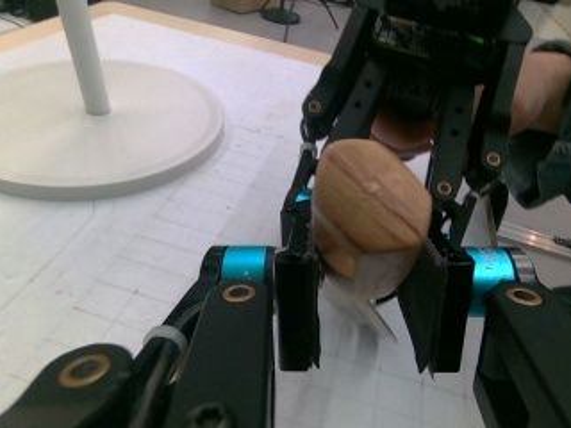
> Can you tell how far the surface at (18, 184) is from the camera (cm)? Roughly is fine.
The surface at (18, 184) sits about 27 cm away.
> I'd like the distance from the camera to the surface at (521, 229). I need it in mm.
Depth: 1234 mm.
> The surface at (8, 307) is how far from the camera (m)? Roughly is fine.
Maybe 0.21 m.
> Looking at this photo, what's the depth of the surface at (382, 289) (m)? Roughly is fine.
The camera is 0.09 m from the surface at (382, 289).
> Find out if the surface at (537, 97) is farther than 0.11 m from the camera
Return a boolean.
true
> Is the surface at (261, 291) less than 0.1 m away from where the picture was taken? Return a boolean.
true
